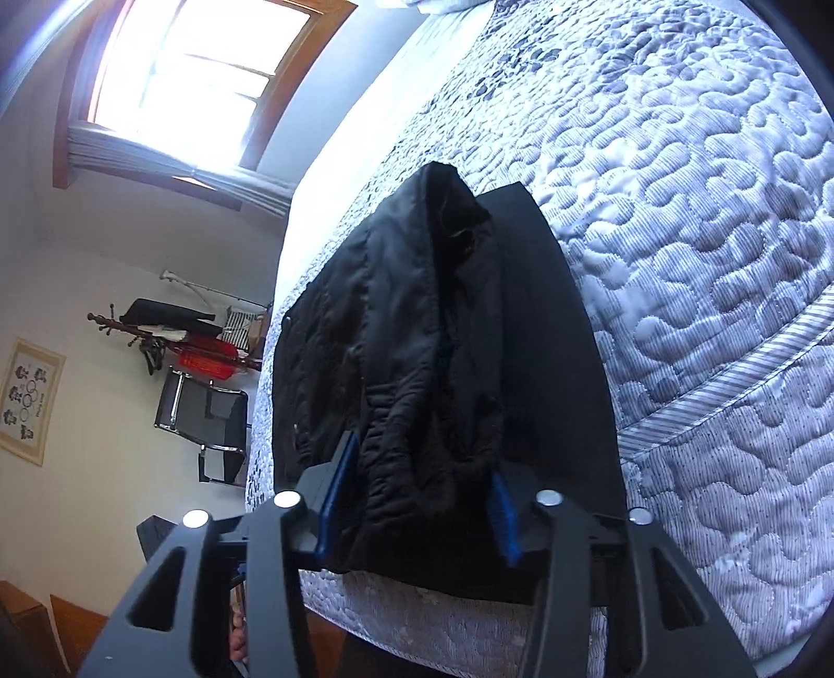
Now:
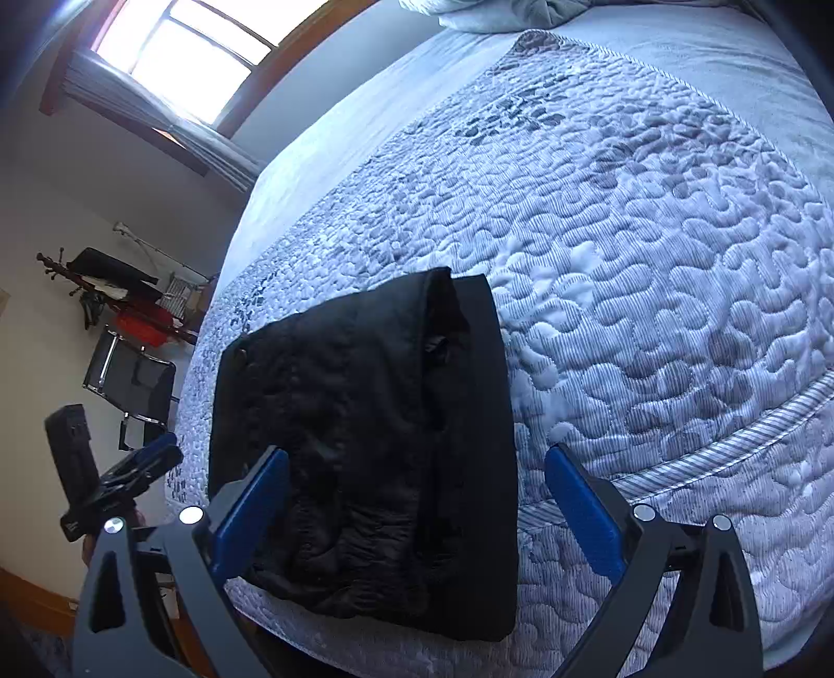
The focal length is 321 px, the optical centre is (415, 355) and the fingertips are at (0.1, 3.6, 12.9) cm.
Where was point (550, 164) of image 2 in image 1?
[561, 89]
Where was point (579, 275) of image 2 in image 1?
[619, 168]
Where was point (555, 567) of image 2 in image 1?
[671, 499]
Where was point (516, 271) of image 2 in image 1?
[557, 185]
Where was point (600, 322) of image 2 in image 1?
[654, 205]
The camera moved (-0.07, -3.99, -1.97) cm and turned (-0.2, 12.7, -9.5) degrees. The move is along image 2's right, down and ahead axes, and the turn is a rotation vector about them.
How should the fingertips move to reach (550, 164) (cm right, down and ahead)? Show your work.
Match in image 1: (561, 89)
Lens distortion: too large to triangulate
Depth by eye: about 23.0 cm
Right of the camera: about 12.0 cm
Down from the camera: about -17.1 cm
From the fingertips = (right, down, depth) - fingertips = (12.0, -17.1, 23.0) - (0.1, 3.6, 12.9) = (11.9, -20.7, 10.1) cm
Would the fingertips close on that exact spot? no
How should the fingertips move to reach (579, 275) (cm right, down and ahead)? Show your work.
Match in image 1: (619, 168)
Lens distortion: too large to triangulate
Depth by eye: about 18.1 cm
Right of the camera: about 10.4 cm
Down from the camera: about -5.1 cm
From the fingertips = (right, down, depth) - fingertips = (10.4, -5.1, 18.1) - (0.1, 3.6, 12.9) = (10.3, -8.7, 5.2) cm
Would the fingertips close on that exact spot? no
